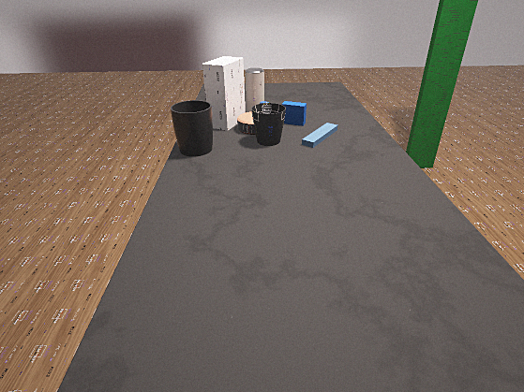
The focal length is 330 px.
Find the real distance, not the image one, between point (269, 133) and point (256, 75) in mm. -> 217
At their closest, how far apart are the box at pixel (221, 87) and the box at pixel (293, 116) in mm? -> 111
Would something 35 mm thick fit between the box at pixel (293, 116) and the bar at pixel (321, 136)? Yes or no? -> Yes
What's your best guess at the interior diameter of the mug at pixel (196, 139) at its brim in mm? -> 83
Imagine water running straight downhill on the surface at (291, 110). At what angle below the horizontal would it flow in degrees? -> 90
